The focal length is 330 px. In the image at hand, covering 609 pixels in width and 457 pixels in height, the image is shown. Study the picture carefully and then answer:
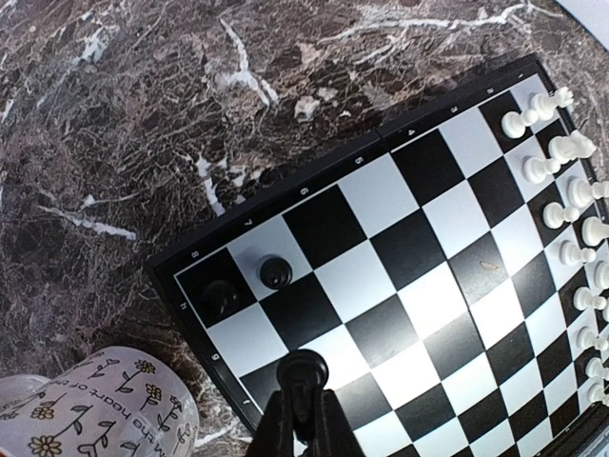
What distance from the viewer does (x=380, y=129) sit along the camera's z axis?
16.0 centimetres

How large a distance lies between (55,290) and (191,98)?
15.5 cm

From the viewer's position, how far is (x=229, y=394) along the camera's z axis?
16.0cm

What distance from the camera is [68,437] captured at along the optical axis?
0.08m

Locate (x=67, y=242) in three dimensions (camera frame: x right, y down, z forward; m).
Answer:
(-0.149, 0.008, 0.176)

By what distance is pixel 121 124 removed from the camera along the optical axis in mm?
175

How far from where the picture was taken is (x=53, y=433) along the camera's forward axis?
79mm

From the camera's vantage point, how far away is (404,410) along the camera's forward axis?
161 mm

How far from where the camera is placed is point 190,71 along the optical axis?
0.17 meters

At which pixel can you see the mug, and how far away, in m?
(90, 409), 0.102 m

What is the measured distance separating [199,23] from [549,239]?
25.8 cm

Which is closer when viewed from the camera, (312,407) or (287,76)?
(312,407)

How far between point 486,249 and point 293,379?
0.426ft

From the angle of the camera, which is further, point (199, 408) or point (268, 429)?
point (199, 408)

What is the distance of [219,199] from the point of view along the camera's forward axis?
176 mm

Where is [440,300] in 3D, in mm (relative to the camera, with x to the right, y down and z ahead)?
(76, 37, 160)

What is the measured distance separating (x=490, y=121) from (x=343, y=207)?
0.337 ft
